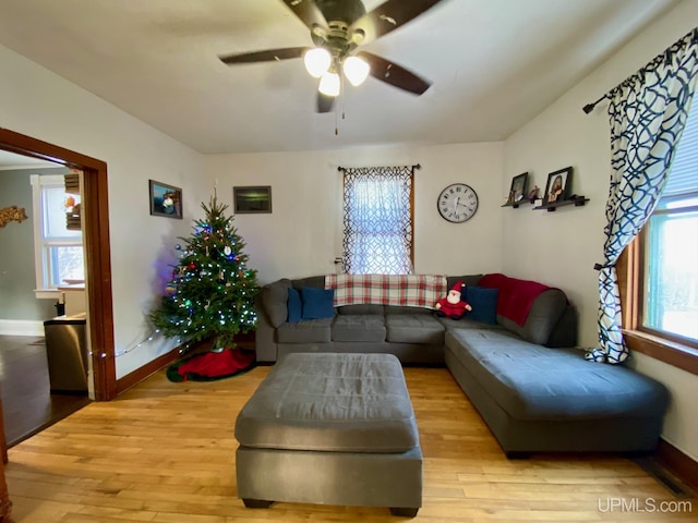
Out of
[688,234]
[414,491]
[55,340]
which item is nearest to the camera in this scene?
[414,491]

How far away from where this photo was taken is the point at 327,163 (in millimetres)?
3912

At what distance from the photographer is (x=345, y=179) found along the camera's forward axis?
12.7ft

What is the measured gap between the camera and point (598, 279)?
216cm

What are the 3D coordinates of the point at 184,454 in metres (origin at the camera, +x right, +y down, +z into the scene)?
(-1.03, 1.22, 1.80)

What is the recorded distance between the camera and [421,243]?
385 cm

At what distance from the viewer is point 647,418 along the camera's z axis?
1.66m

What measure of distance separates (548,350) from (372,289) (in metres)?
1.92

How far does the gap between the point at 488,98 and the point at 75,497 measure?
393 centimetres

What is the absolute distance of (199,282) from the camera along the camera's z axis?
2826 mm

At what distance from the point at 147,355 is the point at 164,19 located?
9.45ft

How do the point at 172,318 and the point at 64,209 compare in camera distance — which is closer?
the point at 172,318

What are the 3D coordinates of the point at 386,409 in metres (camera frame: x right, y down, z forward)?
(0.19, 0.74, 1.43)

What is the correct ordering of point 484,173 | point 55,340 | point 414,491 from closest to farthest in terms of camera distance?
point 414,491 < point 55,340 < point 484,173

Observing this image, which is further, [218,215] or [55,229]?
[55,229]

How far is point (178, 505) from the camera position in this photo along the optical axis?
4.78 ft

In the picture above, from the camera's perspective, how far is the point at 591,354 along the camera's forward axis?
79.4 inches

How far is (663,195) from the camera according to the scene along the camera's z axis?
5.78ft

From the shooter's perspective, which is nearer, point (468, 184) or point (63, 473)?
point (63, 473)

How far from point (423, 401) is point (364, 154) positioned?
3.03 m

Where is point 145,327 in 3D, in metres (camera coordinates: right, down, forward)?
(-2.09, 0.68, 2.94)

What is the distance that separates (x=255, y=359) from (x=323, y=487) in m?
2.03

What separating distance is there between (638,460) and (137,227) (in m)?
4.32
